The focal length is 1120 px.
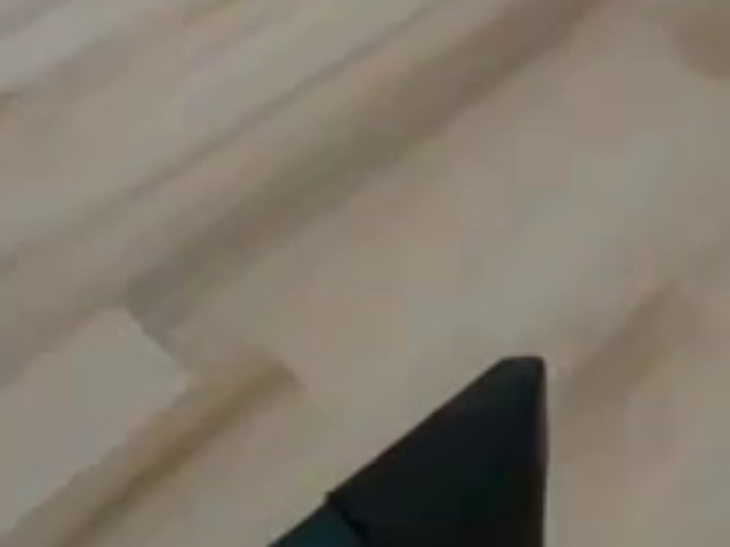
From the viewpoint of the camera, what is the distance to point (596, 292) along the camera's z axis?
441 mm

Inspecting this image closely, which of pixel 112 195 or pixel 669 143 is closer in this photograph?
pixel 112 195

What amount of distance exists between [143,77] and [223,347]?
0.396ft

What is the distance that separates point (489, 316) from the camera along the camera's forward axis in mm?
431

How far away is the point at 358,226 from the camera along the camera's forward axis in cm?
44.3

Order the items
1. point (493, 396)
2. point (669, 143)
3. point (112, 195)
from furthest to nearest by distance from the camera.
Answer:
point (669, 143) > point (112, 195) > point (493, 396)

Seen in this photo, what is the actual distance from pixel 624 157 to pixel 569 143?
25 mm

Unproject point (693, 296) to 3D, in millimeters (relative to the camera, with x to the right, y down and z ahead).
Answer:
(135, 10, 445)

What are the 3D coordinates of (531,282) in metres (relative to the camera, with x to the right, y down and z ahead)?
(0.066, 0.003, 0.440)

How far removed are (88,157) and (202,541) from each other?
0.152 metres

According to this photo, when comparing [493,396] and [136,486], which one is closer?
[493,396]

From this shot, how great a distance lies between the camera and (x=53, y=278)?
419 mm

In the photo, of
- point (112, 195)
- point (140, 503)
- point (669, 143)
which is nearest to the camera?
point (140, 503)

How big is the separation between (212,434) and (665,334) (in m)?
0.176

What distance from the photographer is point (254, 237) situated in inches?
17.18

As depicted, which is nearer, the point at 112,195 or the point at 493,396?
the point at 493,396

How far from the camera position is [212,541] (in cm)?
38.2

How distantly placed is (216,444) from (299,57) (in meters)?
0.170

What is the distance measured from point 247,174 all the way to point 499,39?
133 millimetres

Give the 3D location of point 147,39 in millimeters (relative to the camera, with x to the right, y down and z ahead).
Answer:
(-86, -95, 473)

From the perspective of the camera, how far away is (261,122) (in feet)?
1.511

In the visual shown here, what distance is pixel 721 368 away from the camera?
0.431 m

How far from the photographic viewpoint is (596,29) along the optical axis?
19.94 inches
